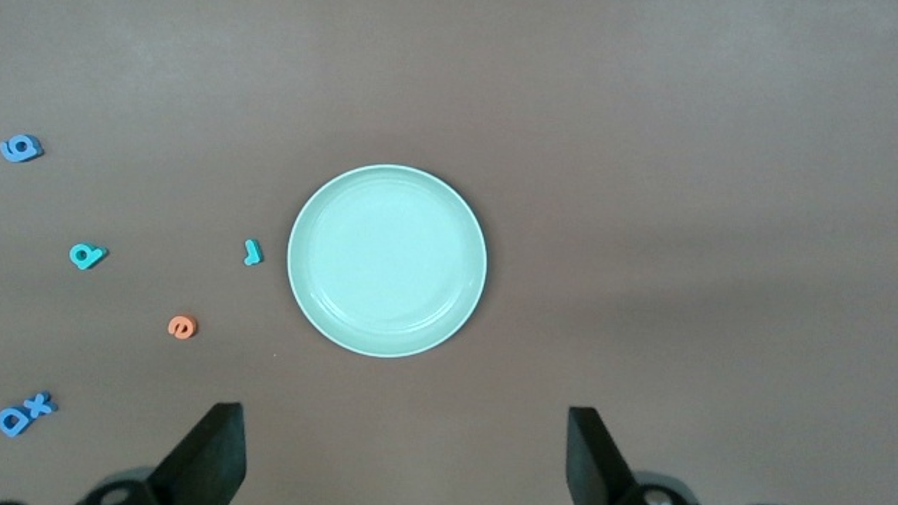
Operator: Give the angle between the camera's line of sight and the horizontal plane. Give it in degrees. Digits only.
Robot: 77
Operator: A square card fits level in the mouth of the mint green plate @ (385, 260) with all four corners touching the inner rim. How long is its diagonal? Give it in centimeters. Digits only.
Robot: 19
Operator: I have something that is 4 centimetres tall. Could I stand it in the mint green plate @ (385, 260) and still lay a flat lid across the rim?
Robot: No.
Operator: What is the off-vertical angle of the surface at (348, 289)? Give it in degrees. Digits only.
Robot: 88
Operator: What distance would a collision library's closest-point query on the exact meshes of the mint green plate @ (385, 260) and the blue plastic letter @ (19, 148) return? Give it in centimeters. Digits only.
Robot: 27
